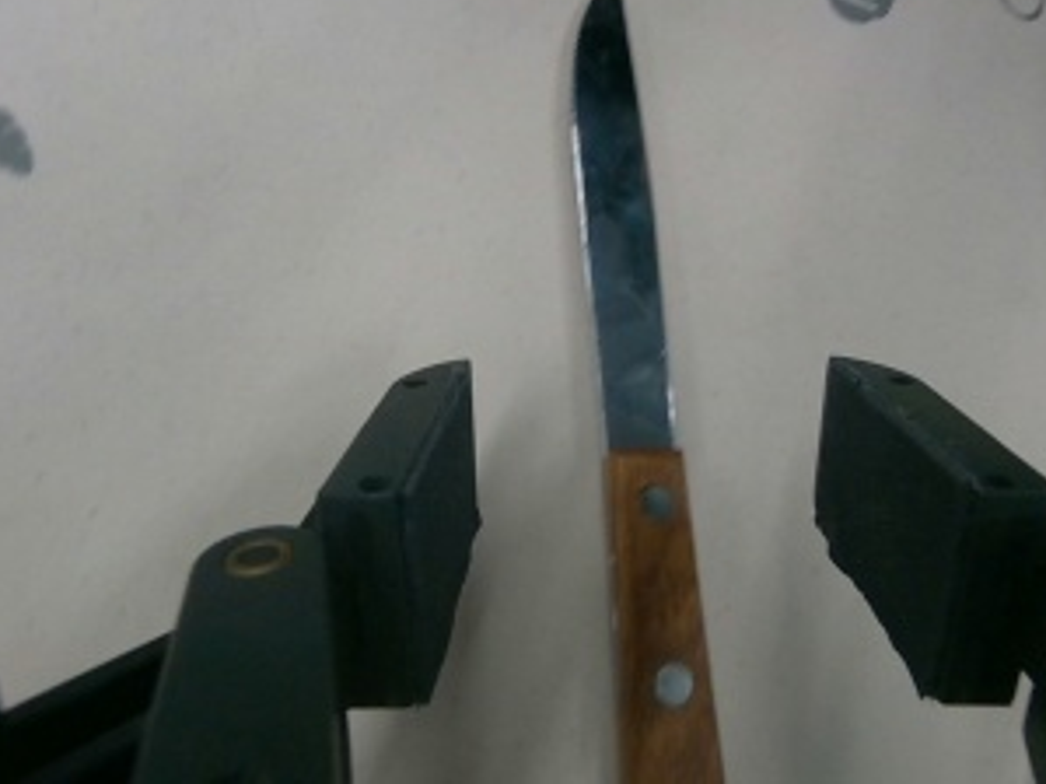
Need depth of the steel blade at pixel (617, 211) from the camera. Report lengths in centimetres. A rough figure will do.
15 cm from the camera.
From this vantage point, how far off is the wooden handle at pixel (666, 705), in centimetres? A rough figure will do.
Close to 9 cm.
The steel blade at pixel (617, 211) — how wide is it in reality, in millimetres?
I'd put it at 14 mm.
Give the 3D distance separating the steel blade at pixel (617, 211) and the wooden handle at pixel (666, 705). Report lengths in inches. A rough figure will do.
Straight line: 4 in.
